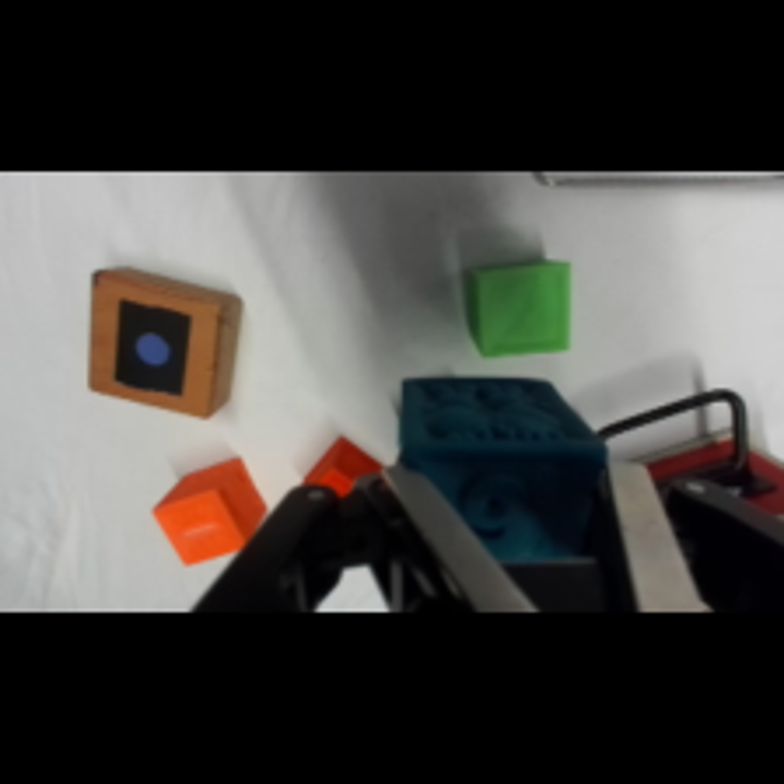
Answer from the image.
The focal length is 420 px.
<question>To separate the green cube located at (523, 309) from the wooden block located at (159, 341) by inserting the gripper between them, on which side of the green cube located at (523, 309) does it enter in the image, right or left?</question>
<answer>left</answer>
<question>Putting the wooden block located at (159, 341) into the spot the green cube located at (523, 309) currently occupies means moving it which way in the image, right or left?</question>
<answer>right</answer>
